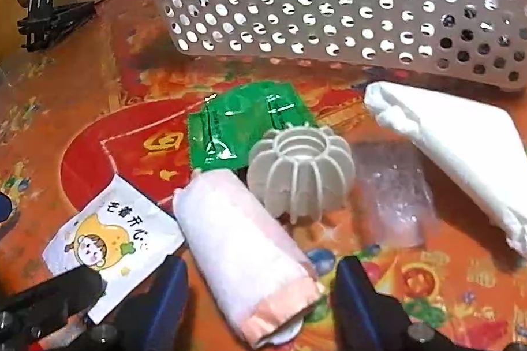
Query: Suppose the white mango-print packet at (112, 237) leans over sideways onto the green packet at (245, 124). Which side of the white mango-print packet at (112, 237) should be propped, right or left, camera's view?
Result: Right.
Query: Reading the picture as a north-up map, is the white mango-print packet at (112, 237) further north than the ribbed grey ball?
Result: No.
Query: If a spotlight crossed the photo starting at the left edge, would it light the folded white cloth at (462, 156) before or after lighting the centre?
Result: After.
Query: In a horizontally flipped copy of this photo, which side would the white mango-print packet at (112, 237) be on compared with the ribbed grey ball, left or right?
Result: Right.
